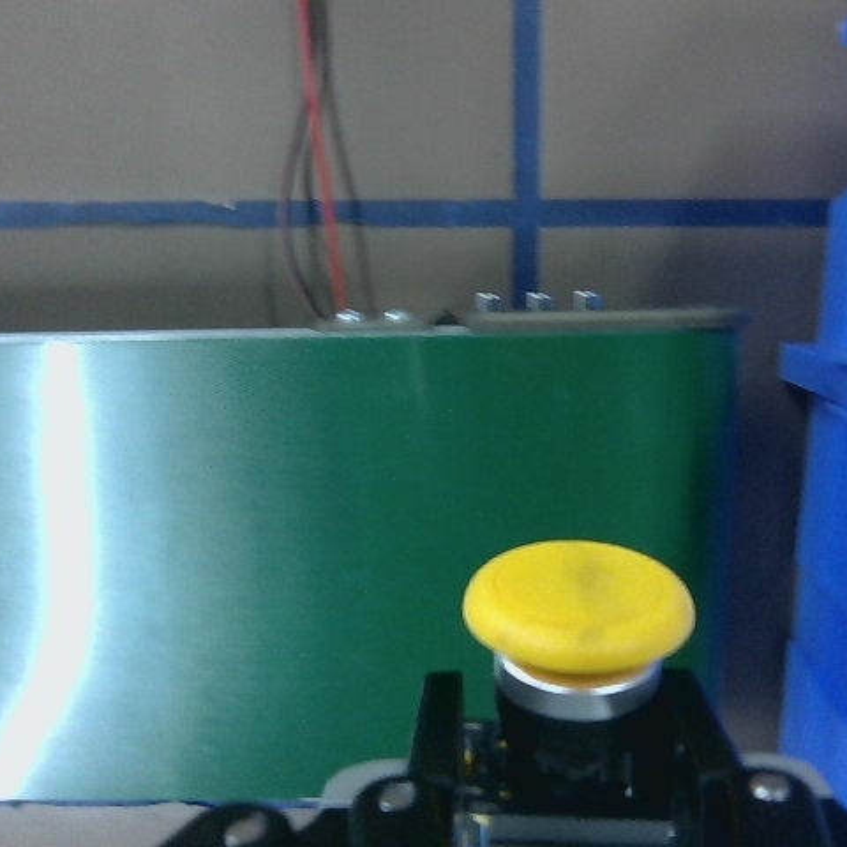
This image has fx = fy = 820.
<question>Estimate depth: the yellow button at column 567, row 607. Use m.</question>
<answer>approx. 0.142 m</answer>
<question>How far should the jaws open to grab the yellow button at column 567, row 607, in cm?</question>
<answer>approx. 4.1 cm</answer>
